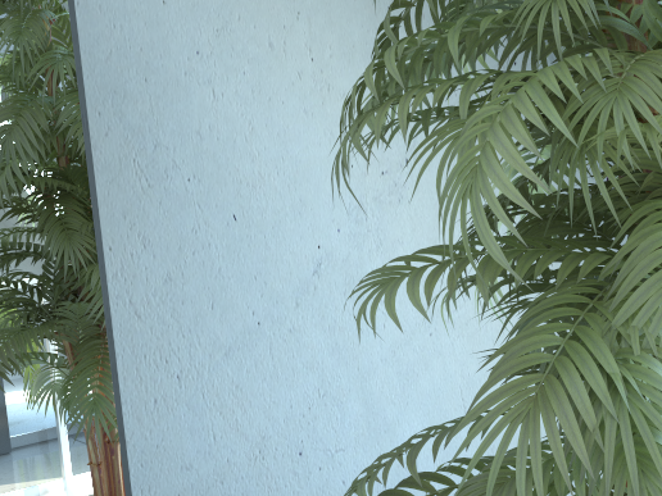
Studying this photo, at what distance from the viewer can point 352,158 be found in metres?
2.48

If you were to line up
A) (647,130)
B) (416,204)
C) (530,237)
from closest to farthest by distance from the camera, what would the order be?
1. (647,130)
2. (530,237)
3. (416,204)

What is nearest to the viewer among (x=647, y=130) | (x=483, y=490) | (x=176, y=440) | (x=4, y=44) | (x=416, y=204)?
(x=647, y=130)

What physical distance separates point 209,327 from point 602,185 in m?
1.17

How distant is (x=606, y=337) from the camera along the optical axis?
1210 millimetres

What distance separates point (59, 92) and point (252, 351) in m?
0.65

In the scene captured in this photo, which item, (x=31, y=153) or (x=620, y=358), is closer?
(x=620, y=358)

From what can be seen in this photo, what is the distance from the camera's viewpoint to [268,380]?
237cm

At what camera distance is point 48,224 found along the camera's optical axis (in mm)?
2123

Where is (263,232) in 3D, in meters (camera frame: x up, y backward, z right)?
(0.03, -2.36, -0.14)

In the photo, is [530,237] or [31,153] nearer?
[530,237]

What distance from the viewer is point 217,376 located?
7.55 ft

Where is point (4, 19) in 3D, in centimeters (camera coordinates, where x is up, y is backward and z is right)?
(42, -208, -60)

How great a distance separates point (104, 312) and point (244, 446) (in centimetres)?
41

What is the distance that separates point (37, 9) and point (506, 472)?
1.29m

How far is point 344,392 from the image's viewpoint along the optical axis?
247 cm

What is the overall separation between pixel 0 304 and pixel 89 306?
0.17m

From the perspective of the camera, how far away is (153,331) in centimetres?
223

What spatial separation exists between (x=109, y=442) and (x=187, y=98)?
69 cm

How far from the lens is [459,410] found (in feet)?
8.71

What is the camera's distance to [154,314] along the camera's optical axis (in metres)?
2.23

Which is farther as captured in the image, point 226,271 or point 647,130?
point 226,271

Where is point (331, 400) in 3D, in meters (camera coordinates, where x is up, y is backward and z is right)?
(-0.33, -2.46, 0.00)
